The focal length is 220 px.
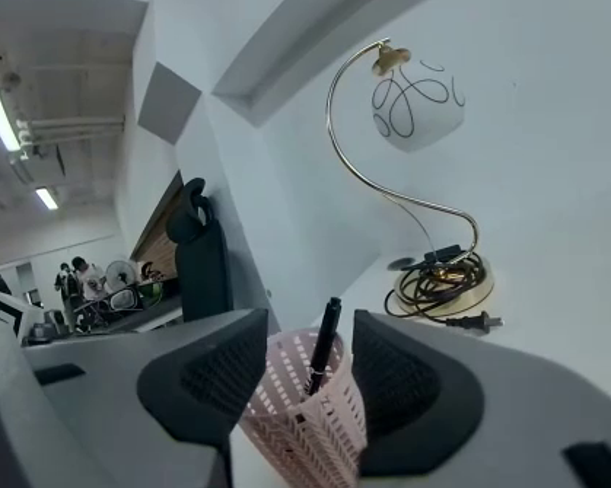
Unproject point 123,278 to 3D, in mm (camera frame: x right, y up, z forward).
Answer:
(-4051, -933, 4201)

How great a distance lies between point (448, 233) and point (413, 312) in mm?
312

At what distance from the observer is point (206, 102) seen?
642 millimetres

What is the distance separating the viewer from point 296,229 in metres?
0.811

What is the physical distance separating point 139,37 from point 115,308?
1459 mm

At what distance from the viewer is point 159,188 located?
57.30 inches

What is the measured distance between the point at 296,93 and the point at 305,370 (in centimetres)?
74.3

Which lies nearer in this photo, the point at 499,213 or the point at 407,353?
the point at 407,353

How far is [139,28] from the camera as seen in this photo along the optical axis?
2.110 feet

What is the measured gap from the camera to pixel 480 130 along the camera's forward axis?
1.174ft

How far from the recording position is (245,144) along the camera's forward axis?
28.89 inches

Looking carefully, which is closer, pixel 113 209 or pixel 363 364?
pixel 363 364

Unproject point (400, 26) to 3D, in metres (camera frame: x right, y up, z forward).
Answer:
(0.240, 0.530, 0.357)

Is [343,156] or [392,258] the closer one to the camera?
[343,156]

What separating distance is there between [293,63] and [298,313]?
0.862 meters

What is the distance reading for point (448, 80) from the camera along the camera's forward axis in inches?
7.72

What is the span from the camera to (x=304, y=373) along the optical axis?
0.175 m
